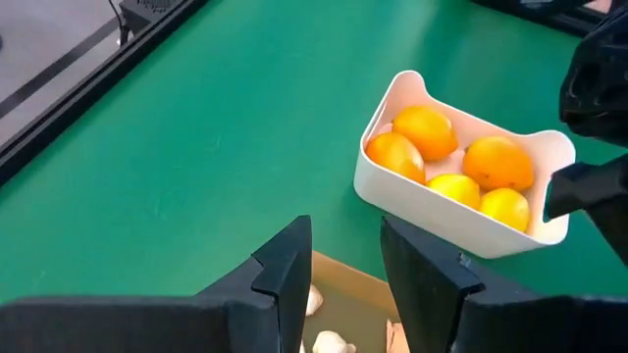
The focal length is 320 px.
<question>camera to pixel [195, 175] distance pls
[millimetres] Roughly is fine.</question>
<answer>354 mm</answer>
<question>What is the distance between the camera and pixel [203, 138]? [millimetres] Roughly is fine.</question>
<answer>377 mm</answer>
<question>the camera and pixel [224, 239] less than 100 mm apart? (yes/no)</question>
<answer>No</answer>
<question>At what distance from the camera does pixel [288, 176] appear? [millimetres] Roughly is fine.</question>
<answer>364 mm</answer>
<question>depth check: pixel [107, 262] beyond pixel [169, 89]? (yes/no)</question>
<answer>No</answer>
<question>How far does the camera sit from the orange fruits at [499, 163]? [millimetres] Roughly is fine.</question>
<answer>334 mm</answer>
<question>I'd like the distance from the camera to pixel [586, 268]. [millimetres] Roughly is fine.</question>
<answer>343 mm</answer>
